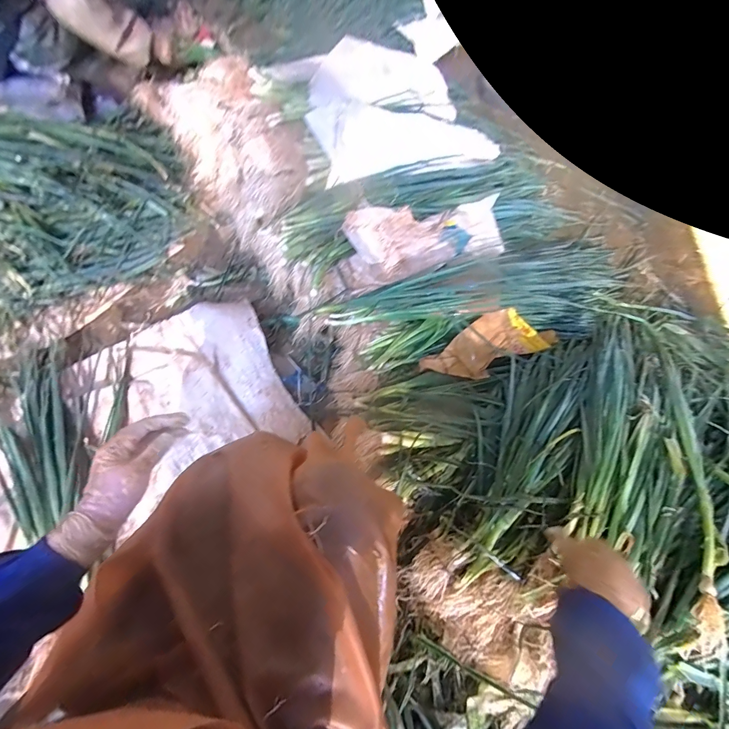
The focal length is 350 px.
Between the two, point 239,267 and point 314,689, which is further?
point 239,267

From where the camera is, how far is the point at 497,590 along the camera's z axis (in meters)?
0.554

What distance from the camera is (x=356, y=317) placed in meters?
0.877

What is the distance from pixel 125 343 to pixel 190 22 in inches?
81.21

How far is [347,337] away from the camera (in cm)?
89.8

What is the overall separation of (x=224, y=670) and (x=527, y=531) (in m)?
0.473

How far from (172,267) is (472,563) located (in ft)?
3.578

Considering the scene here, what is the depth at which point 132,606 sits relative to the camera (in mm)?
399

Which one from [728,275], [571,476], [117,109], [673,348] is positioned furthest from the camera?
[117,109]

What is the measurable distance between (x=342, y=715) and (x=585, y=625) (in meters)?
0.271

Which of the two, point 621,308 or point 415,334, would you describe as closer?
point 415,334

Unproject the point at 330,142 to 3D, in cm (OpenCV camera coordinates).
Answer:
(-8.8, -57.6, 90.6)

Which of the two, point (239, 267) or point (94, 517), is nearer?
point (94, 517)

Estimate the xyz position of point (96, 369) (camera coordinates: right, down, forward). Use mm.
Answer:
(-673, 13, 874)

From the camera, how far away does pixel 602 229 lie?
3.900 ft

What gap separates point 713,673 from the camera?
21.99 inches

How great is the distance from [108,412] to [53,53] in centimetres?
137.0

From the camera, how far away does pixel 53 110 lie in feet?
4.195

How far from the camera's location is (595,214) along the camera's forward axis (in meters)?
1.226

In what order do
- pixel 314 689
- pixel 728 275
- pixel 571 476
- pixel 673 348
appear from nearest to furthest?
pixel 314 689 < pixel 571 476 < pixel 673 348 < pixel 728 275

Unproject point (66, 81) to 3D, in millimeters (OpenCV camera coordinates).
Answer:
(-1061, -1007, 1241)

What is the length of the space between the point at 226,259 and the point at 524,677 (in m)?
1.191

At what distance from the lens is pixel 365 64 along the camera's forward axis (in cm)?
106.9
